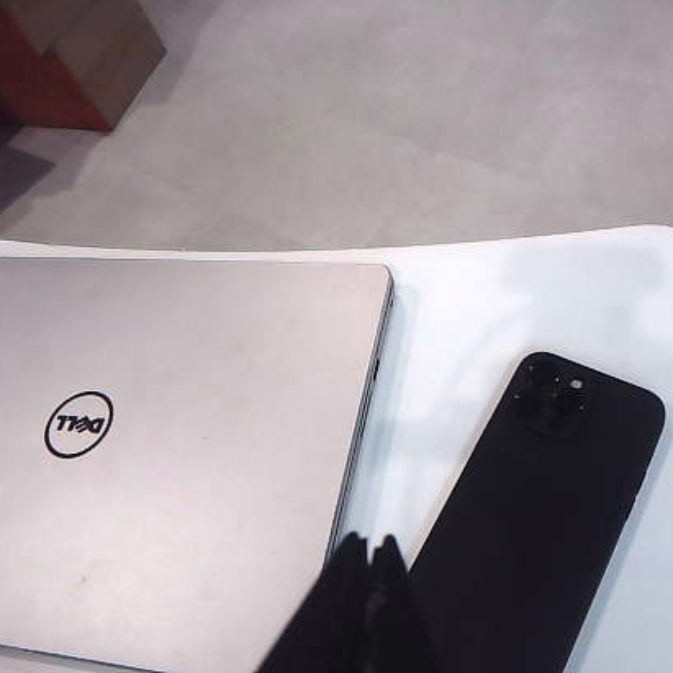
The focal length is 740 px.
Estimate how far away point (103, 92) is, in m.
1.689
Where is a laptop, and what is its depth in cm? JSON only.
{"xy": [140, 446], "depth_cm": 40.6}
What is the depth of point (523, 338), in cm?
42.3
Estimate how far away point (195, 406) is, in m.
0.414
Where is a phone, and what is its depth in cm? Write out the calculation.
Pixel: (539, 541)
Endpoints: (452, 491), (610, 559)
Size in the image = √((610 - 452)² + (559 - 491)²) = 172 px
True size ≈ 7.9 cm
Distance = focal length · true size / size in the image = 740 · 7.9 / 172 = 34.0 cm
